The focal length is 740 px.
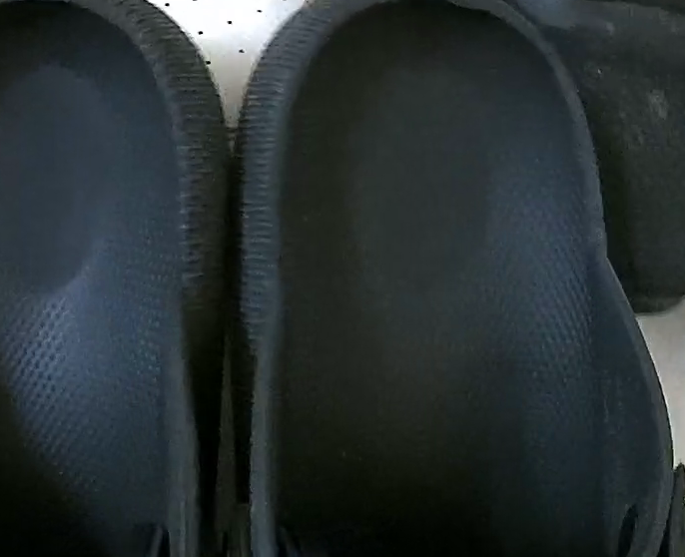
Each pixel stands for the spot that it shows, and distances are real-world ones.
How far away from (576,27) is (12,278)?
167 mm

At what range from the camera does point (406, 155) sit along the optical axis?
152 millimetres

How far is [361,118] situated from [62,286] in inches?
2.73

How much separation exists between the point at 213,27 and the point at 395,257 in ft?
0.30

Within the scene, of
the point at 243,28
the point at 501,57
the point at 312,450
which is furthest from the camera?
the point at 243,28

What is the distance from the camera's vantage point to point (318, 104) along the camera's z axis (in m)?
0.14

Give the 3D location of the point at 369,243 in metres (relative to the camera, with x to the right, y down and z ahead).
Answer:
(0.006, -0.007, 0.148)

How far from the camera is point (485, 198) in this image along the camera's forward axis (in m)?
0.16

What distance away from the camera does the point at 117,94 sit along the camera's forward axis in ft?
0.46

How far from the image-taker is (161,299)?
0.14 metres

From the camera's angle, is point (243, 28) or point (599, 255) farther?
point (243, 28)

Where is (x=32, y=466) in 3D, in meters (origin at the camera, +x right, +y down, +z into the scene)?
(-0.062, 0.037, 0.137)

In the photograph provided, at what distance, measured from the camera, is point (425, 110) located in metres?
0.15

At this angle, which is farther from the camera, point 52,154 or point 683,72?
point 683,72

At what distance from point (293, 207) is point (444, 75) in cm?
4.7

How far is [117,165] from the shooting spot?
0.14 meters

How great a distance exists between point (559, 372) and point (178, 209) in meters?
0.08

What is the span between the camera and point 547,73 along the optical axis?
15.8 centimetres

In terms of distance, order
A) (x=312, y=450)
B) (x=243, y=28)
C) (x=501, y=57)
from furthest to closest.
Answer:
(x=243, y=28) > (x=501, y=57) > (x=312, y=450)

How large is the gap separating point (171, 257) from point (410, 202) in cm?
5.0

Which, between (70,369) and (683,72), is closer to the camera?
(70,369)

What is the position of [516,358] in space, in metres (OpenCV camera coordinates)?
(0.037, 0.016, 0.152)

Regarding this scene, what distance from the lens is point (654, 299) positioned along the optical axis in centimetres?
22.1
